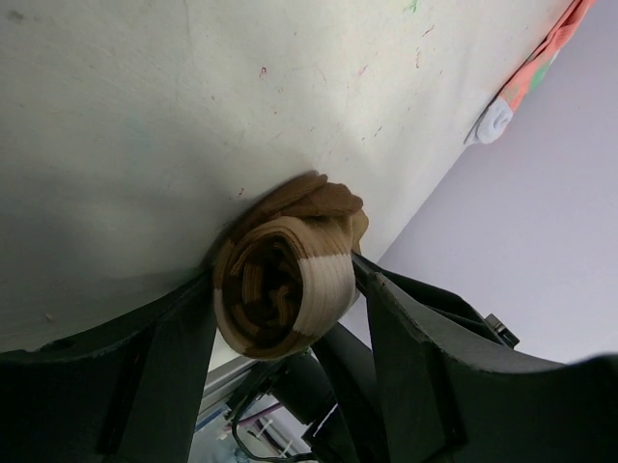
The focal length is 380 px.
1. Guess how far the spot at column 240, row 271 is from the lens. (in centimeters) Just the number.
12.9
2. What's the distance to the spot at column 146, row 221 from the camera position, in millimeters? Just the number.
97
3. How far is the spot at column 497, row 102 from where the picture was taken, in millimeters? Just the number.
485
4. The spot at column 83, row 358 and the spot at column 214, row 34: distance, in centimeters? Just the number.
6.6
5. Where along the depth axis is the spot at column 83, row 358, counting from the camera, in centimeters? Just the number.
6.1
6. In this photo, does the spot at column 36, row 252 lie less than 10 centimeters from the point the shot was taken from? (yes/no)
Yes.
